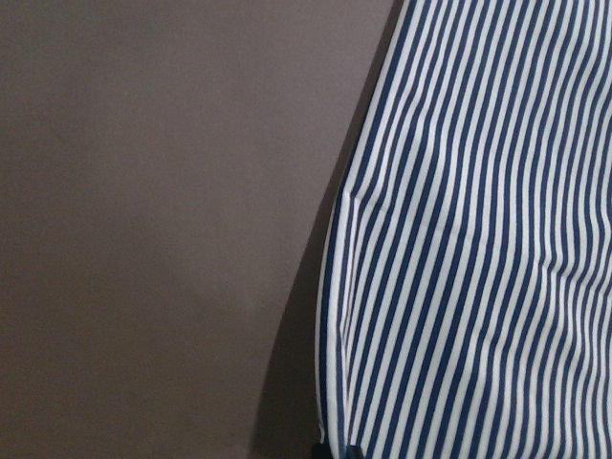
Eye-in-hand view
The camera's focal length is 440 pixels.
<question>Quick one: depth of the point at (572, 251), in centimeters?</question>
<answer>The depth is 20.0 centimetres.</answer>
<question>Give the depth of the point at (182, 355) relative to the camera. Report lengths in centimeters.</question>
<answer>16.1 centimetres from the camera.</answer>
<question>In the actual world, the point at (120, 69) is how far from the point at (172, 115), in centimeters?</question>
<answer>Close to 2.5 centimetres.</answer>
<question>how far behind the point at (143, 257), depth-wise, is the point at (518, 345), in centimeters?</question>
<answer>It's 2.9 centimetres deeper.</answer>
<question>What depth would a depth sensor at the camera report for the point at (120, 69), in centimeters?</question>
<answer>The depth is 16.6 centimetres.</answer>
